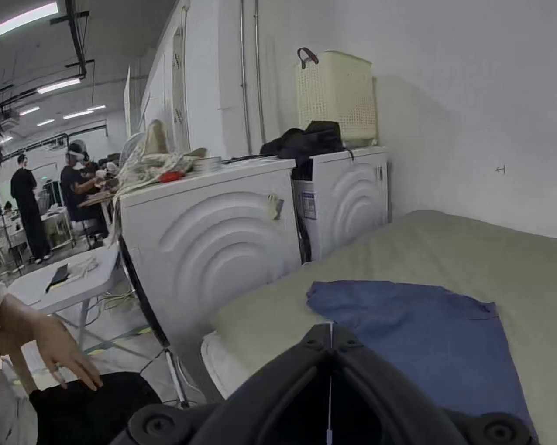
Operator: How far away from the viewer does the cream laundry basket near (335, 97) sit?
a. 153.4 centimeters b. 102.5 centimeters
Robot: b
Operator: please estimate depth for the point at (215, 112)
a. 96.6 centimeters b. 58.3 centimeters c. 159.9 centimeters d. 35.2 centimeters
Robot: c
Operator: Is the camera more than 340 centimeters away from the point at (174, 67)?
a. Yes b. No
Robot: b
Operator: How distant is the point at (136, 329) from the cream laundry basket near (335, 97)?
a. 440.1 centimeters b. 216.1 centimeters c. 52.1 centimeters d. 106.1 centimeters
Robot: b
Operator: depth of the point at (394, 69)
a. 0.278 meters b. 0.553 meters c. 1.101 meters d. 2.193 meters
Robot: c
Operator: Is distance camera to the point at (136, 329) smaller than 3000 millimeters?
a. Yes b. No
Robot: a
